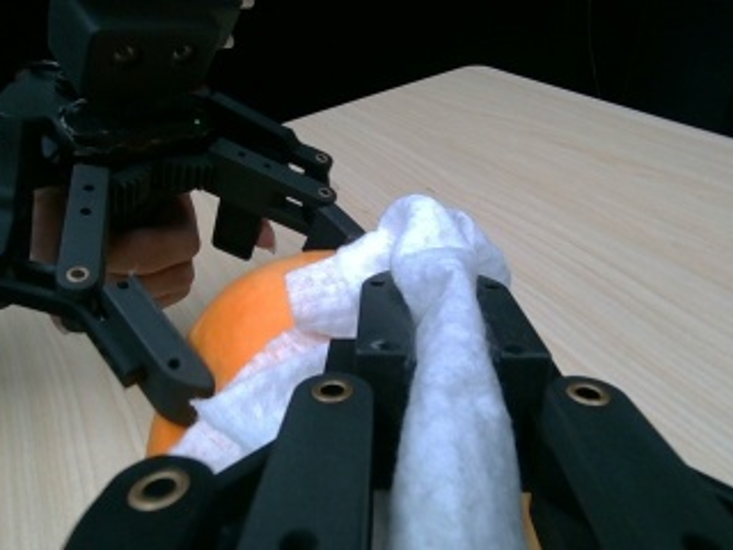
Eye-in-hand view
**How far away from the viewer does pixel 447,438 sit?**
~6.5 centimeters

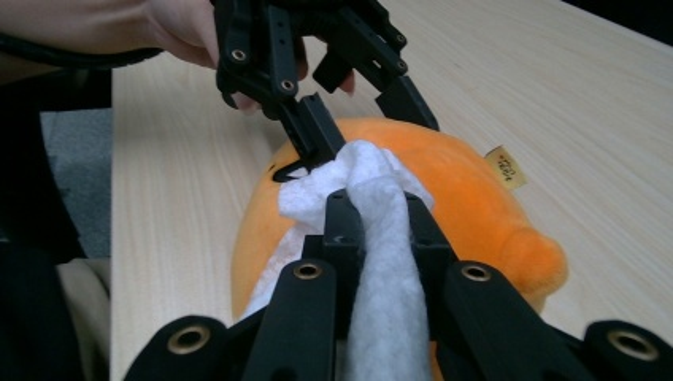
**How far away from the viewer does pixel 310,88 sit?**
~34.8 centimeters

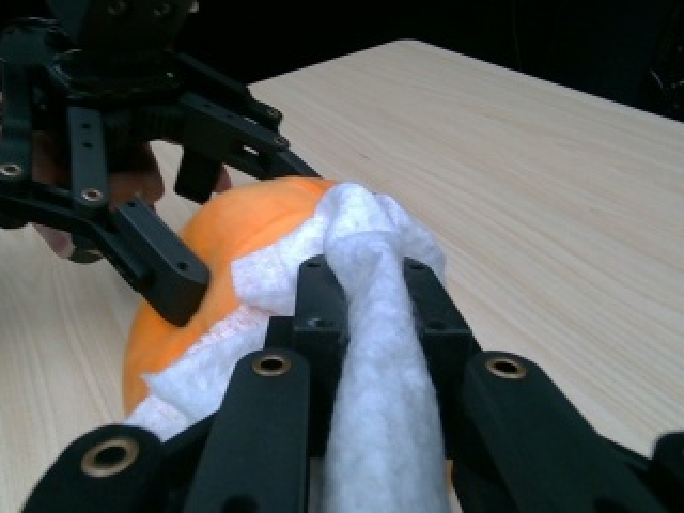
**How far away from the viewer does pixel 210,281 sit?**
~12.5 centimeters

